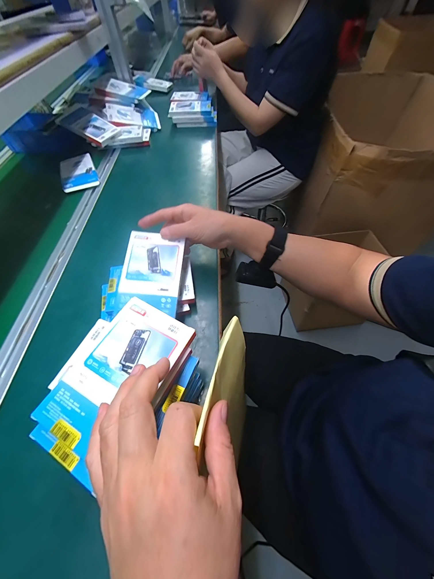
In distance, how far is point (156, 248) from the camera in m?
0.34

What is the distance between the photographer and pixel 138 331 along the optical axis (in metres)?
0.24

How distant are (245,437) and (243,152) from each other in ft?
3.41

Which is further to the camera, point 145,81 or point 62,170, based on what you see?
point 145,81

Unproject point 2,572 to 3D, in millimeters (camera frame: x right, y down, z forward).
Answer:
(-215, 284, 219)

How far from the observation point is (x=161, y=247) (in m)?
0.34

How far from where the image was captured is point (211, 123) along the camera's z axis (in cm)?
72.8

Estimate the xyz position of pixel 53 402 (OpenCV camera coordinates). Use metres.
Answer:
(-0.149, 0.103, 0.201)

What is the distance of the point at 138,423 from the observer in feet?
0.45

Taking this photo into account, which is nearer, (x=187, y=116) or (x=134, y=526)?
(x=134, y=526)

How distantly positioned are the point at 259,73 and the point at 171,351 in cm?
109.1

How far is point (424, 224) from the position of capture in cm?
101.2

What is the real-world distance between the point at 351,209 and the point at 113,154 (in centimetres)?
96.5

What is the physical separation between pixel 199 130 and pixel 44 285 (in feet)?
2.14

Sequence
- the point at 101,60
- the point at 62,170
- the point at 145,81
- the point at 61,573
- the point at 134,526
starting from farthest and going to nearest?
the point at 101,60
the point at 145,81
the point at 62,170
the point at 61,573
the point at 134,526

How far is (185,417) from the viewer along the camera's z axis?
0.14 metres

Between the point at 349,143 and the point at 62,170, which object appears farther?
the point at 349,143

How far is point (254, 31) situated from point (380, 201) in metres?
0.84

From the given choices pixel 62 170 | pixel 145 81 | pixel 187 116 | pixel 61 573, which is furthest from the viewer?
pixel 145 81

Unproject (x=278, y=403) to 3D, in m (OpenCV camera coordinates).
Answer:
(0.149, 0.275, 0.527)

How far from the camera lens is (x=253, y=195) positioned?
3.374 feet

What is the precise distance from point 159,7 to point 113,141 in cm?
142.2

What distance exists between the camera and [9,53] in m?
0.45
